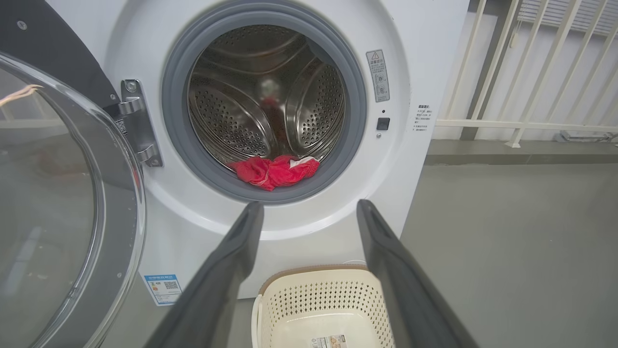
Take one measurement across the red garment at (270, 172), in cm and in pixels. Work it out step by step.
Real size ≈ 15.9 cm
Edge pixels: (237, 174), (314, 171)
Apparent size = √((314 − 237)² + (174 − 171)²) = 77 px
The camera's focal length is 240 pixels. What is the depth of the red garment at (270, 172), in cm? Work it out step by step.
Distance from the camera = focal length × real size / apparent size = 240 × 15.9 / 77 = 49.6 cm
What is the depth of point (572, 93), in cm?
134.8
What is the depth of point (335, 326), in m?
0.54
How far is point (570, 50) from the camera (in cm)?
124.8
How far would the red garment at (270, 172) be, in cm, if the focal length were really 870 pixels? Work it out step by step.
Distance from the camera = focal length × real size / apparent size = 870 × 15.9 / 77 = 179.6 cm
